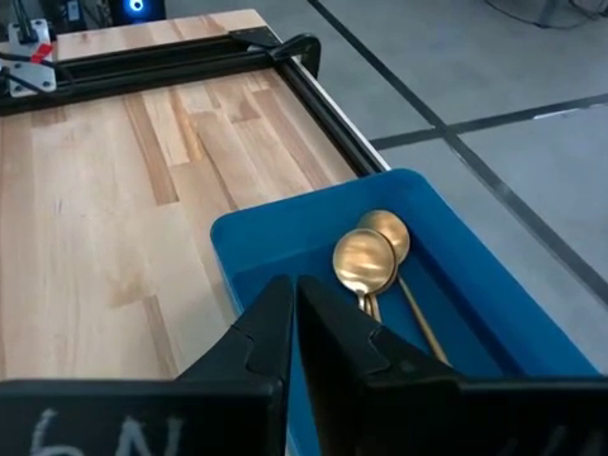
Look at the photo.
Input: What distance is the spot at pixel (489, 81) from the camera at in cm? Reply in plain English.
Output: The range from the camera to the spot at pixel (489, 81) is 220.9 centimetres.
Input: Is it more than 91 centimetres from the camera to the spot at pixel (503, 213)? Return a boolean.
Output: true
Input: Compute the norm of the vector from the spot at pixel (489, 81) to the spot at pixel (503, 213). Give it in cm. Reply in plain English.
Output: Straight-line distance, the spot at pixel (489, 81) to the spot at pixel (503, 213): 94.2 centimetres.
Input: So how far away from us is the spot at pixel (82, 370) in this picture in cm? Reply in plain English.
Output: The range from the camera to the spot at pixel (82, 370) is 28.2 centimetres.
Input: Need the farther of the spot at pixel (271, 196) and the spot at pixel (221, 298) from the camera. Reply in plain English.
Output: In this photo, of the spot at pixel (271, 196) and the spot at pixel (221, 298), the more distant one is the spot at pixel (271, 196).
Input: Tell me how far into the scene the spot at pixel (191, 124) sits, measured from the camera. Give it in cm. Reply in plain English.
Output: The spot at pixel (191, 124) appears at a camera distance of 46.7 centimetres.
